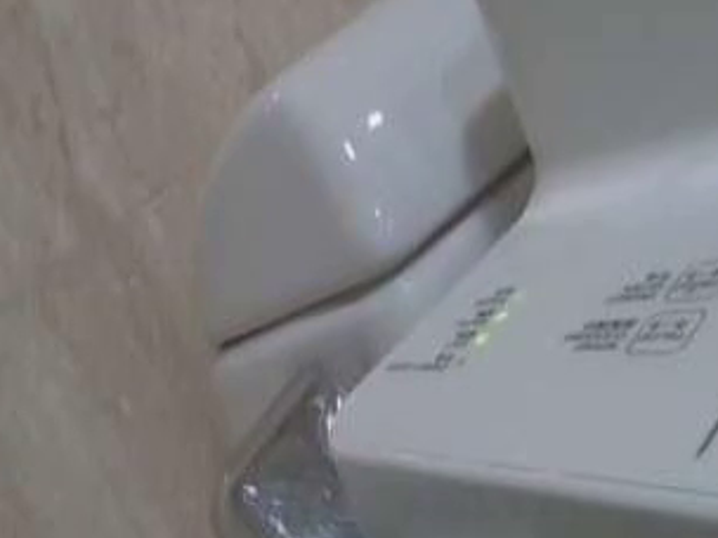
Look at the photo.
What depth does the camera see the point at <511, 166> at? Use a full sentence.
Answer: The distance between the lens and the point at <511, 166> is 11 inches.
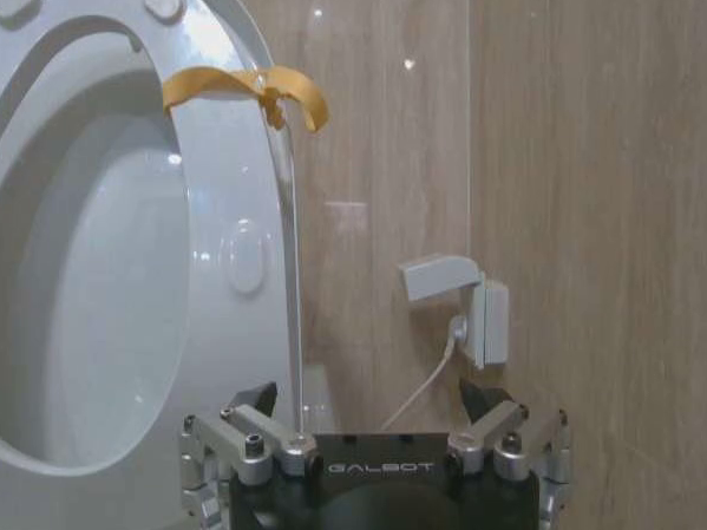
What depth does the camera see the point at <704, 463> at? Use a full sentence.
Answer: The distance between the lens and the point at <704, 463> is 9 inches.
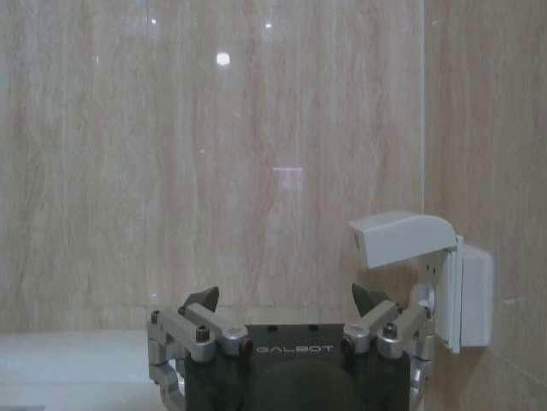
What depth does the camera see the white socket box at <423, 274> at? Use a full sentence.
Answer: The distance between the lens and the white socket box at <423, 274> is 14 inches.
